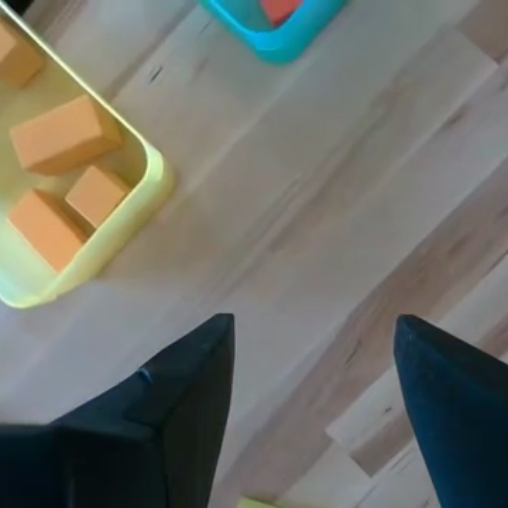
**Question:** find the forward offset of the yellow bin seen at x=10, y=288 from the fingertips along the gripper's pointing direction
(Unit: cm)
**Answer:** 15.4 cm

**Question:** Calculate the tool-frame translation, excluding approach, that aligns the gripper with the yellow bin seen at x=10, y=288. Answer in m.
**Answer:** left: 0.174 m, down: 0.055 m

